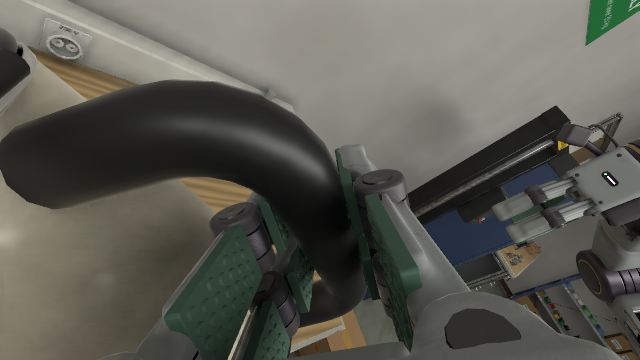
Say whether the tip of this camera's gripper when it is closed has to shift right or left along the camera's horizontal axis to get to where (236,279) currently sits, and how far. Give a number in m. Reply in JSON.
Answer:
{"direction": "left", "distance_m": 0.025}

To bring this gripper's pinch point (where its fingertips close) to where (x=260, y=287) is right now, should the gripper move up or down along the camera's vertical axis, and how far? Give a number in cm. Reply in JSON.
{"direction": "down", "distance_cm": 2.1}

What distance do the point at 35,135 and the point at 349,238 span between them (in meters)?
0.090

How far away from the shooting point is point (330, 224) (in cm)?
9.0

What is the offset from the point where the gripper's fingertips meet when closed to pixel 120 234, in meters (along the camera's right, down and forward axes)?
(-0.064, 0.000, -0.039)

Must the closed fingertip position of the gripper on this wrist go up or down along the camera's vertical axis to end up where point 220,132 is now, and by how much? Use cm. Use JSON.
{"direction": "up", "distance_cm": 2.7}

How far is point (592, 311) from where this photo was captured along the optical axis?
4398 mm

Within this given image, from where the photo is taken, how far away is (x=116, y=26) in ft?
1.657

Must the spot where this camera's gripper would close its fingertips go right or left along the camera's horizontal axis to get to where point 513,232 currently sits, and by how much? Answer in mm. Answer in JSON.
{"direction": "right", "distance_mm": 238}

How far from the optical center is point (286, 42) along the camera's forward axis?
2.163 ft

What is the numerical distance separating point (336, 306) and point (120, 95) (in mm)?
133

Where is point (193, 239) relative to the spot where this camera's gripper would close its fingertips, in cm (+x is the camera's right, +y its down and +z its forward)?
(-5.6, 0.8, -0.7)

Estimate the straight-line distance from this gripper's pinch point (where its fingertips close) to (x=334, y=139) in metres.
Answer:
0.967

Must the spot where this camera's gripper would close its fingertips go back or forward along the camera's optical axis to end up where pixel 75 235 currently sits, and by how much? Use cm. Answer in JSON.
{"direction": "back", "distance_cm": 5.1}

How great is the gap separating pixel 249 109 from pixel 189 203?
85 mm

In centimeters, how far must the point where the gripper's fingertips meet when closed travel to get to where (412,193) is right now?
97.1

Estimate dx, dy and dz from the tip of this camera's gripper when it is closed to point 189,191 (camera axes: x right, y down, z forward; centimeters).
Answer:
(-6.9, -1.1, 1.7)

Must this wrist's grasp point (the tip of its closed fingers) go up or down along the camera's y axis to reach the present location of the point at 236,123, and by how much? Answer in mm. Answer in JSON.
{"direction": "up", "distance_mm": 29}

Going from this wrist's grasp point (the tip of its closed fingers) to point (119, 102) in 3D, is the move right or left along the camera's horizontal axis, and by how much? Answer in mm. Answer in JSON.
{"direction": "left", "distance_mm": 45}

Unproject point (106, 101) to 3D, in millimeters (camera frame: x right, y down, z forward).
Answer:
(-46, -17, 62)
